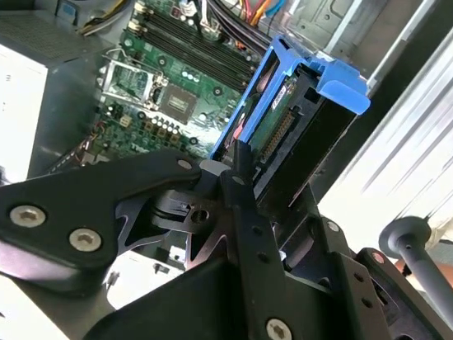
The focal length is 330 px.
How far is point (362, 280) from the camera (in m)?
0.09
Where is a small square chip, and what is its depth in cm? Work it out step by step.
Location: (178, 102)
Endpoints: (162, 96), (193, 111)
Span in pixels = sqrt((193 - 162)^2 + (111 - 96)^2) = 34 px
True span ≈ 4.3 cm
Depth = focal length * true span / span in pixels = 330 * 4.3 / 34 = 41.7 cm
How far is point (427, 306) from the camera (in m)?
0.10
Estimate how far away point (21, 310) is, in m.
0.07
